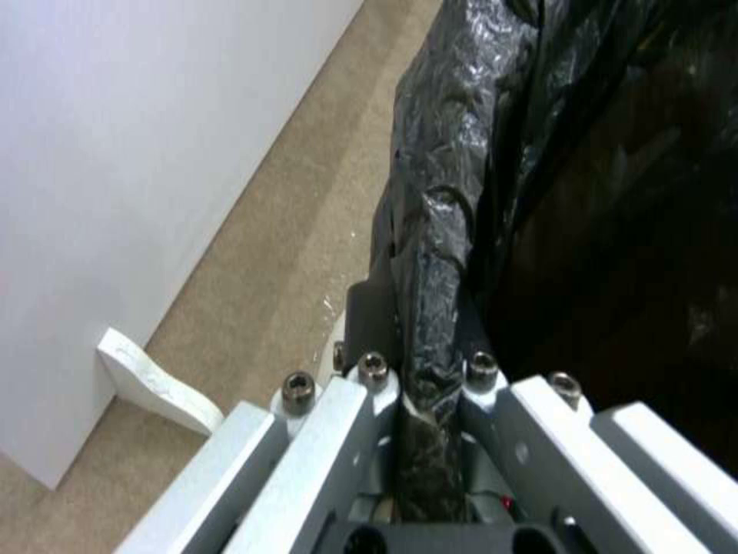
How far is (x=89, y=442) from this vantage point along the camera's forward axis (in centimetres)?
47.1

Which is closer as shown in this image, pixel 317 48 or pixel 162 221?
pixel 162 221

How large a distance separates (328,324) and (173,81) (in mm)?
335

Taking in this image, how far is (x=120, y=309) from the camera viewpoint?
0.450 metres

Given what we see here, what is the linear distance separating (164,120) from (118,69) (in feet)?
0.270

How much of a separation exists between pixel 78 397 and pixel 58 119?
0.781 feet

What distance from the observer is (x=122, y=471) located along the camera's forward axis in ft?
1.522

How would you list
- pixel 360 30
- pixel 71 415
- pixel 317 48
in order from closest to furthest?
1. pixel 71 415
2. pixel 317 48
3. pixel 360 30

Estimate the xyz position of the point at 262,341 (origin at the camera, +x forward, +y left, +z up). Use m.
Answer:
(0.583, 0.165, -0.075)

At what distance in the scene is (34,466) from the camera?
0.386 metres

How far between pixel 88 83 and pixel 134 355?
0.232 m

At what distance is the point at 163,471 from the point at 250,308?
0.682ft

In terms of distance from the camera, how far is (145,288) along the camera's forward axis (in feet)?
1.609

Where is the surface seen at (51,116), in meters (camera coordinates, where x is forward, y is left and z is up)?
(0.306, 0.260, 0.098)

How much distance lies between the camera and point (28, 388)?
0.353 meters

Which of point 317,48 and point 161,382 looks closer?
point 161,382

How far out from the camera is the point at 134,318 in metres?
0.483

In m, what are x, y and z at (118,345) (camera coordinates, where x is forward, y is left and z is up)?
(0.436, 0.293, -0.060)

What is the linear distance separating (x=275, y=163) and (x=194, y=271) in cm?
24.6

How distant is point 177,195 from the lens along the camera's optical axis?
19.80 inches

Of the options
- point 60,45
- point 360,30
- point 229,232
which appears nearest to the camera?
point 60,45

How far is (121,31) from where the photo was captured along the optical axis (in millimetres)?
348

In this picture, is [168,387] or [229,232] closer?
[168,387]
